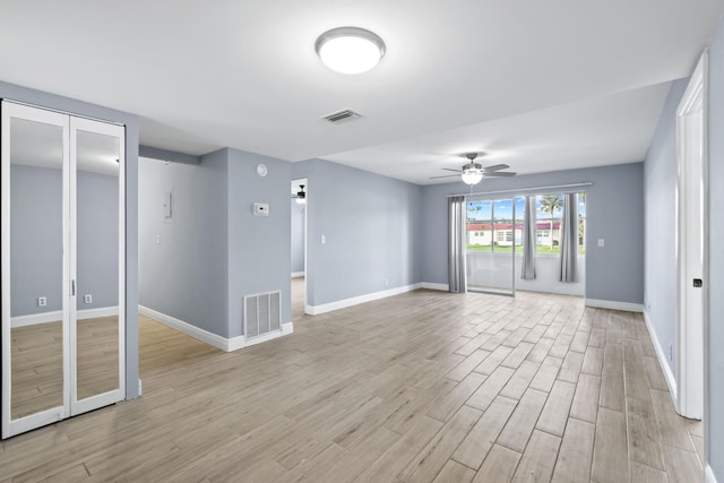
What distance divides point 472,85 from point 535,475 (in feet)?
7.82

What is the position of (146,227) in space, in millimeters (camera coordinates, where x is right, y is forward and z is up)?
(-3319, 5035, 209)

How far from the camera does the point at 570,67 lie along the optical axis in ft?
6.53

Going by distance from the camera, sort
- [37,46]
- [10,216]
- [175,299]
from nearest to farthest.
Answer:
[37,46] → [10,216] → [175,299]

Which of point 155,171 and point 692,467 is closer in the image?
point 692,467

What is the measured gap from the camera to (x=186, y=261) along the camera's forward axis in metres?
4.34

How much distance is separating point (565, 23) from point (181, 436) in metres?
3.24

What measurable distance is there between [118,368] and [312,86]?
2.65 meters

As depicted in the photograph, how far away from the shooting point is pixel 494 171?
17.6 ft

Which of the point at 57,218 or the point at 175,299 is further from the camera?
the point at 175,299

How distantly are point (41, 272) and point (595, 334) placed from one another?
5.77 m

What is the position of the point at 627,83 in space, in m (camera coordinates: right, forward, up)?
(1.78, 2.20, 1.06)

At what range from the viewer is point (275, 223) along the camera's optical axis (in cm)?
428

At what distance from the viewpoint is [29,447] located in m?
2.05

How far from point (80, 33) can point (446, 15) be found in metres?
1.82

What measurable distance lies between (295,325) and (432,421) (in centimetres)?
292

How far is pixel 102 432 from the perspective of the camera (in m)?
2.21

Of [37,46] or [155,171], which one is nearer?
[37,46]

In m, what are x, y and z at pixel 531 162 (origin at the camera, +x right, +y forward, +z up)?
(2.82, 5.46, 1.32)

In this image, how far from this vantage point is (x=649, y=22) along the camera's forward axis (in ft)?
5.15

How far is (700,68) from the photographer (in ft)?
5.96

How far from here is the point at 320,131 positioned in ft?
10.5

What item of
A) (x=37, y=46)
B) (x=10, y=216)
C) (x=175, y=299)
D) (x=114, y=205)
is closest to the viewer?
(x=37, y=46)
